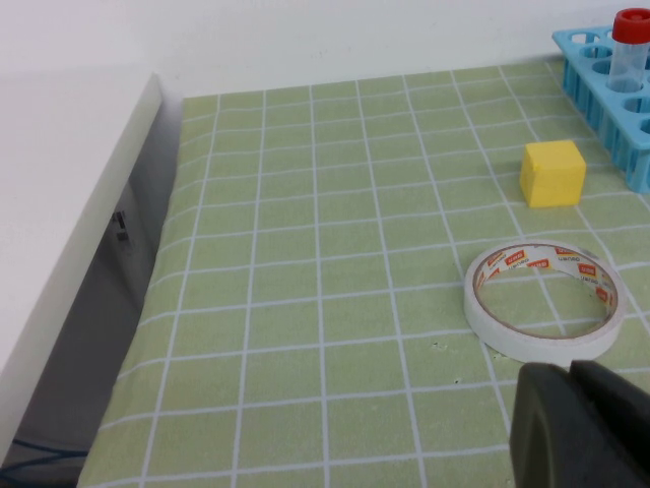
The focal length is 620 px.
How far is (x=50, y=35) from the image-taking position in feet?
2.238

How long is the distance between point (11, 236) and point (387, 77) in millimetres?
436

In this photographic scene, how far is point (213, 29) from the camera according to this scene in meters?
0.678

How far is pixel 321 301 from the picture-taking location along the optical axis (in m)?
0.437

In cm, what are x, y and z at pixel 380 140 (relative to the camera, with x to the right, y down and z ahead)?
(5.2, -10.8, 60.6)

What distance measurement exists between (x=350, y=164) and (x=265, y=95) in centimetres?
19.1

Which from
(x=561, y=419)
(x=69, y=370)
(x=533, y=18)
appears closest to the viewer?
(x=561, y=419)

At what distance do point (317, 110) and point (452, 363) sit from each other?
37.5 cm

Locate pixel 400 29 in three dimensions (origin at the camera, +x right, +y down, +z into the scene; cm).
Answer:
(8.0, -24.1, 67.7)

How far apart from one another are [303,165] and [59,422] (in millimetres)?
681

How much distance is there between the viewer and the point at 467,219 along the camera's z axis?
1.616ft

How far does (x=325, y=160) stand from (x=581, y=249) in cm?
25.5

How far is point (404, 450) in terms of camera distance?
33.9 cm

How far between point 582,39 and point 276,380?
19.00 inches

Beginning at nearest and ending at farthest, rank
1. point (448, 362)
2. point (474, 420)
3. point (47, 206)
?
point (474, 420), point (448, 362), point (47, 206)

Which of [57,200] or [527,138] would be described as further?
[527,138]

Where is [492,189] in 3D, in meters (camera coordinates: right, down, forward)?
(0.138, -0.052, 0.520)

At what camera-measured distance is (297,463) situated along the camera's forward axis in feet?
1.116

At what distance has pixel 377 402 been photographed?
0.365 m

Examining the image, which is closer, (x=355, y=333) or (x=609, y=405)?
(x=609, y=405)

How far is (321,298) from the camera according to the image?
43.9 cm

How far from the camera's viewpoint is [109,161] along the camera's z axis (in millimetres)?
546

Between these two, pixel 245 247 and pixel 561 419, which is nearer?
pixel 561 419
